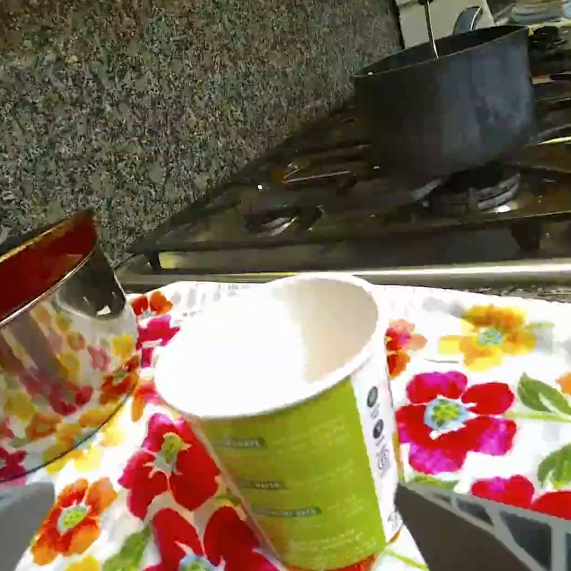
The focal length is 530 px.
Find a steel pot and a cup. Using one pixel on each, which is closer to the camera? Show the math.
Steel pot: pixel (16, 362), depth: about 31.1 cm
Cup: pixel (278, 373), depth: about 22.7 cm
Depths: 22.7 < 31.1
Answer: cup
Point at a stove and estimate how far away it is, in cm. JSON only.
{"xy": [555, 211], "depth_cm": 31.8}
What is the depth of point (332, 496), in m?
0.181
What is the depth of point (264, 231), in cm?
53.4
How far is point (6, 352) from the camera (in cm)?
30.6
